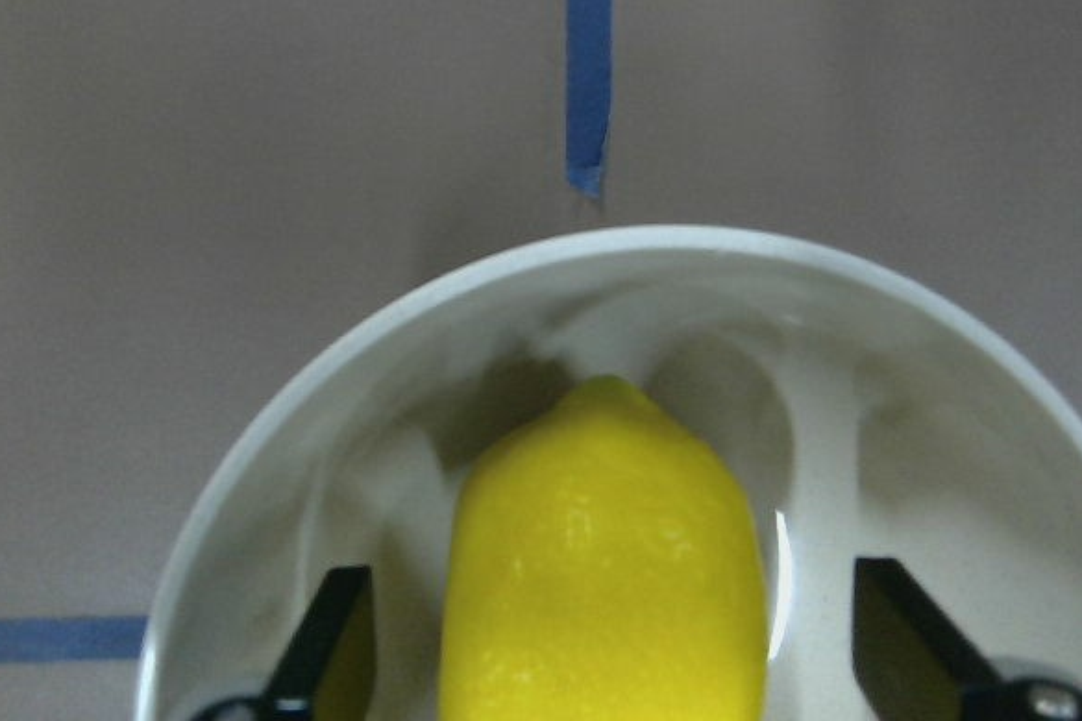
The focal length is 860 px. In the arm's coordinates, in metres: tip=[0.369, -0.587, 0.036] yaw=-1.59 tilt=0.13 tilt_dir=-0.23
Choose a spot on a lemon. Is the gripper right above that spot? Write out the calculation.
Lemon: at (607, 596)
Where the gripper would land: (607, 586)
Offset right in the image ≈ -0.002 m
Offset up in the image ≈ 0.008 m
Image right, in the arm's axes = (cos(yaw), sin(yaw)) = (cos(-1.59), sin(-1.59)) = (-0.019, -1.000)
Image up, in the arm's axes = (-sin(yaw), cos(yaw)) = (1.000, -0.019)
Move = offset right × image right + offset up × image up = -0.002 × (-0.019, -1.000) + 0.008 × (1.000, -0.019) = (0.008, 0.002) m
New position = tip + move = (0.369, -0.587) + (0.008, 0.002) = (0.377, -0.585) m
Distance to move = √(0.008² + 0.002²) = 0.008 m
Lined up (within 0.02 m)? 0.008 < 0.02, so yes
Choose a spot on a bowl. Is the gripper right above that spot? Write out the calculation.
Bowl: at (879, 424)
Where the gripper would land: (607, 586)
Offset right in the image ≈ 0.054 m
Offset up in the image ≈ 0.028 m
Image right, in the arm's axes = (cos(yaw), sin(yaw)) = (cos(-1.59), sin(-1.59)) = (-0.019, -1.000)
Image up, in the arm's axes = (-sin(yaw), cos(yaw)) = (1.000, -0.019)
Move = offset right × image right + offset up × image up = 0.054 × (-0.019, -1.000) + 0.028 × (1.000, -0.019) = (0.027, -0.055) m
New position = tip + move = (0.369, -0.587) + (0.027, -0.055) = (0.396, -0.642) m
Distance to move = √(0.027² + (-0.055)²) = 0.061 m
Lined up (within 0.02 m)? 0.061 ≥ 0.02, so no
